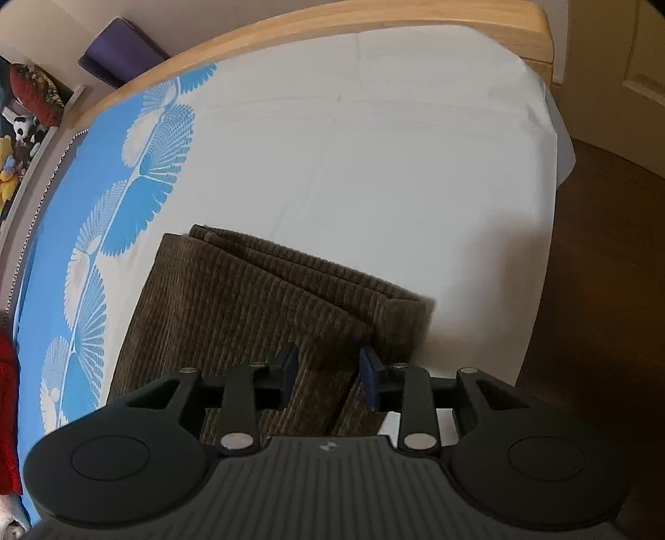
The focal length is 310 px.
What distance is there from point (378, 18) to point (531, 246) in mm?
275

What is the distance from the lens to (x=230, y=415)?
0.067 meters

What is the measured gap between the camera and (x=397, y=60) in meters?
0.229

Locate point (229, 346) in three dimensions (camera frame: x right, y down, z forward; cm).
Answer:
(-6.3, 4.3, 18.8)

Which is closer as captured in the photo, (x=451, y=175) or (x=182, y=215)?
(x=451, y=175)

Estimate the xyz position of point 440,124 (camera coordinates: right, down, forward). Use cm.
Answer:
(8.3, -11.4, 19.9)

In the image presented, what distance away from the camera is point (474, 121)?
7.44 inches

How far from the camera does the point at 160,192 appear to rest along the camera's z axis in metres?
0.340

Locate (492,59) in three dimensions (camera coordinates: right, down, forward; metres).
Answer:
(0.141, -0.189, 0.190)

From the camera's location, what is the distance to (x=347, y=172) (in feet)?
0.729

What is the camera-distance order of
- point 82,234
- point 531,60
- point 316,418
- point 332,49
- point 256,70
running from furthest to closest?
point 82,234, point 256,70, point 332,49, point 531,60, point 316,418

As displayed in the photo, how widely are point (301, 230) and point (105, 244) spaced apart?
36.0 cm

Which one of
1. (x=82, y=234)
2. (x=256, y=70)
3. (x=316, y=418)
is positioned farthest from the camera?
(x=82, y=234)

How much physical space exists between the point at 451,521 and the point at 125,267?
41.4cm

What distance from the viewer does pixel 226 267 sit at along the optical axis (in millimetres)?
196

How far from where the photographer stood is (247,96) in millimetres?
309

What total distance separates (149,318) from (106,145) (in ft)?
1.928

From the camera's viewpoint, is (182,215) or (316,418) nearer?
(316,418)

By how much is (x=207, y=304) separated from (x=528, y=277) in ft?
0.660

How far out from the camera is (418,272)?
18.2cm

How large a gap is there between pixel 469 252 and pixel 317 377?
0.113m

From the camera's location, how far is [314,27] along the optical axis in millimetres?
277

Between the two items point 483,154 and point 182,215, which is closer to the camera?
point 483,154
